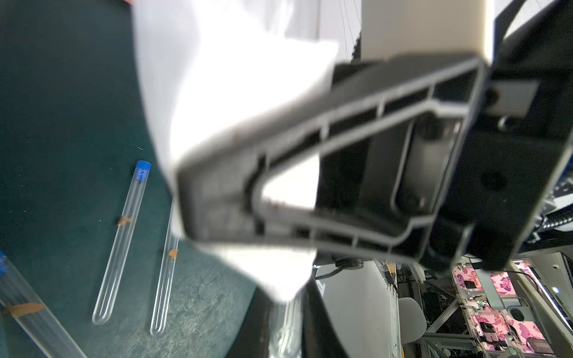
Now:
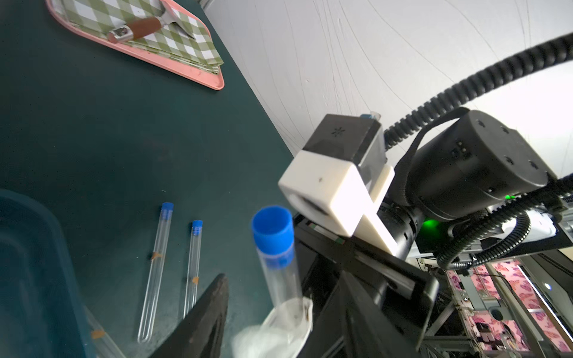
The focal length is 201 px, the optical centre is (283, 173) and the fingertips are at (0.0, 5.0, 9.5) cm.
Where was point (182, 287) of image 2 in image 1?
[157, 261]
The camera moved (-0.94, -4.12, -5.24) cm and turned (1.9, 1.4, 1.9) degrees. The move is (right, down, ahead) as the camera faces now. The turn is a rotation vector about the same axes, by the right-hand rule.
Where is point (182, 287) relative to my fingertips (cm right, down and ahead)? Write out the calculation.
Match in image 1: (157, 261)
Lens distortion: small
With the camera's turn undone = (157, 261) rotated by (-1.9, -1.4, -1.9) degrees = (151, 275)
Parallax in x = 151 − 182 = -31 px
Pixels from centre = 151 − 283 = -132 px
Depth = (focal length × move right − pixels from centre × move ahead) ÷ parallax = (201 × (-0.94) − (-132) × (-5.24)) ÷ (-31) = (-188.94 − 691.68) ÷ (-31) = -880.62 ÷ (-31) = 28.4 cm
Right of the camera ≈ -14.3 cm
Down from the camera ≈ 15.2 cm
Offset = (right, down, depth) − fingertips = (-14.3, 15.2, 28.4) − (0.0, 5.0, 9.5) = (-14.3, 10.2, 18.9) cm
Between the fingers? no
